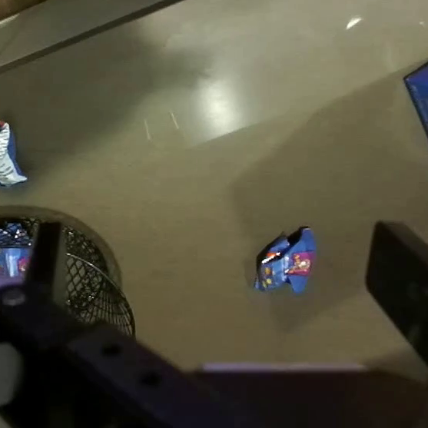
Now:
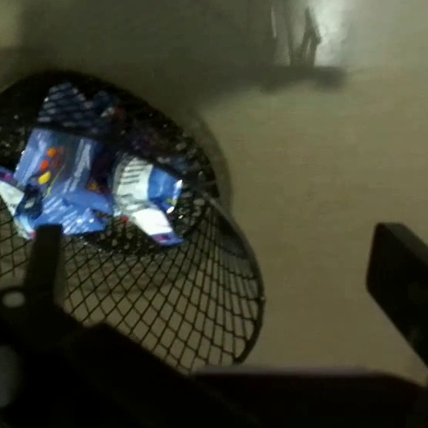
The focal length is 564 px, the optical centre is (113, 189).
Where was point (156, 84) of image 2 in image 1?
[43, 206]
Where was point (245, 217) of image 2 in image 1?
[128, 261]
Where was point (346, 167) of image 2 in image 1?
[165, 211]
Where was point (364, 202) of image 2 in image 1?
[186, 227]
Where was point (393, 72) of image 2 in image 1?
[158, 155]
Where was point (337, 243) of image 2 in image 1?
[186, 256]
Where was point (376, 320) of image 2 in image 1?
[236, 295]
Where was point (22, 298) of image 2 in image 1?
on the gripper
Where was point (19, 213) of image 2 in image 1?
out of view
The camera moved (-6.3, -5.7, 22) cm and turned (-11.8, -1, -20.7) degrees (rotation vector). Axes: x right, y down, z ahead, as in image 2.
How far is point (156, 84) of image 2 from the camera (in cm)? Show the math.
Match in image 1: (43, 206)
Lens distortion: small
Corrected for the turn = (43, 206) rotated by (11.8, 1, 20.7) degrees = (71, 67)
Disparity in x = 71 - 156 = -85 px
Pixels from centre = 71 - 113 = -42 px
Depth = (focal length * move right - pixels from centre * move ahead) / disparity = (564 * (-6.3) - (-42) * 22) / (-85) = (-3553.2 - (-924)) / (-85) = -2629.2 / (-85) = 30.9 cm
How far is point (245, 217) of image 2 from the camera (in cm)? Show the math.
Match in image 1: (128, 261)
Lens distortion: small
Corrected for the turn = (128, 261) rotated by (11.8, 1, 20.7) degrees = (132, 149)
Disparity in x = 132 - 245 = -113 px
Pixels from centre = 132 - 113 = 19 px
Depth = (focal length * move right - pixels from centre * move ahead) / disparity = (564 * (-6.3) - 19 * 22) / (-113) = (-3553.2 - 418) / (-113) = -3971.2 / (-113) = 35.1 cm
